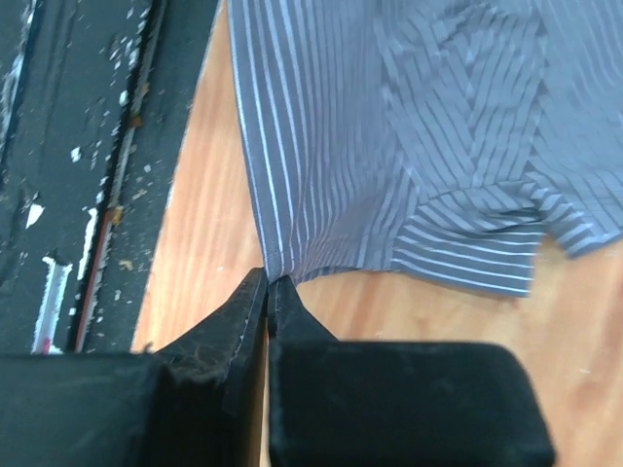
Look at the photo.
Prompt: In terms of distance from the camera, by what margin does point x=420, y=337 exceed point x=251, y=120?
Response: 3.8 inches

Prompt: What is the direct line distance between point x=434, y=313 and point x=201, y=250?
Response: 5.5 inches

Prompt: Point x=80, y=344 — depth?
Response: 9.8 inches

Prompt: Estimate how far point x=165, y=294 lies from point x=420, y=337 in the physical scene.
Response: 5.9 inches

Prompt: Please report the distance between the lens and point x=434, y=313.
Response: 9.6 inches

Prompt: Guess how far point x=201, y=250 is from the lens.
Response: 9.4 inches

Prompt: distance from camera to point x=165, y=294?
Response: 9.5 inches

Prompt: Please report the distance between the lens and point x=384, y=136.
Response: 9.1 inches

